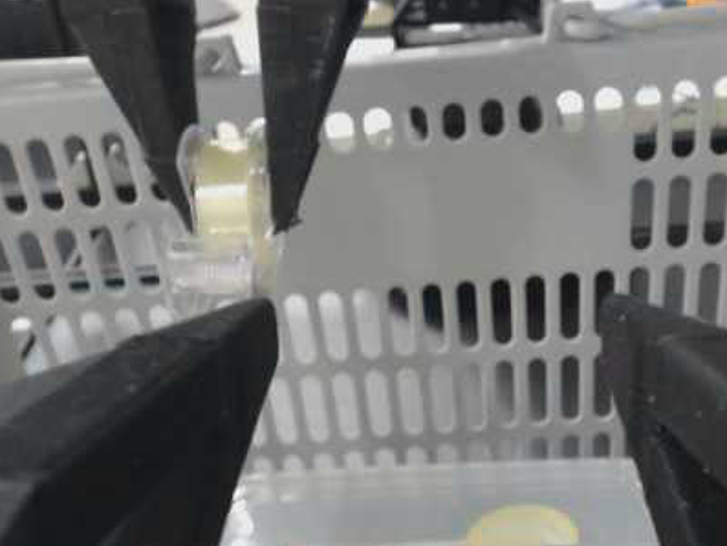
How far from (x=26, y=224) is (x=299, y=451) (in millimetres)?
122

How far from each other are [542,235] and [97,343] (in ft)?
0.55

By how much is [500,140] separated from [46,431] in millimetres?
297

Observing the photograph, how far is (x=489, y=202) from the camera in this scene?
39.1cm

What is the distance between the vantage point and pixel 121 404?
10.6 cm

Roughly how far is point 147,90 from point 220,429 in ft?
0.57

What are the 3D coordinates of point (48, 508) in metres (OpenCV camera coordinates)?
(-0.023, 0.017, 0.087)

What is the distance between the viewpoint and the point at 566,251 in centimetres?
40.0

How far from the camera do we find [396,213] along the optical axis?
15.48 inches

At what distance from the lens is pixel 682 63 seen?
375mm

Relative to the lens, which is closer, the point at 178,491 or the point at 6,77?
the point at 178,491

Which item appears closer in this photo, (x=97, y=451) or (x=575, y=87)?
(x=97, y=451)

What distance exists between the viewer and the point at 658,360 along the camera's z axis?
0.13 meters

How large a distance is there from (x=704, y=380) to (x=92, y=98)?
0.29m

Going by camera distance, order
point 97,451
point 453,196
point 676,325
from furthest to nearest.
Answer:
point 453,196
point 676,325
point 97,451

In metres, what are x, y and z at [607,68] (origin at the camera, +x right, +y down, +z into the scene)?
(0.077, -0.065, 0.374)

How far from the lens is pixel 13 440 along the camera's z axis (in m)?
0.10

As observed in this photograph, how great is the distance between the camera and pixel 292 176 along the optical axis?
0.29 metres

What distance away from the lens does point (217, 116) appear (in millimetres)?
381

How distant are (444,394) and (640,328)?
29.2cm

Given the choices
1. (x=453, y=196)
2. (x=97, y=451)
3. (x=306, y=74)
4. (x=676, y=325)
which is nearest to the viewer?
(x=97, y=451)

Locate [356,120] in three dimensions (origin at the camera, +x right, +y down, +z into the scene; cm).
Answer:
(-0.2, -4.9, 37.9)

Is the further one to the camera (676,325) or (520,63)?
(520,63)
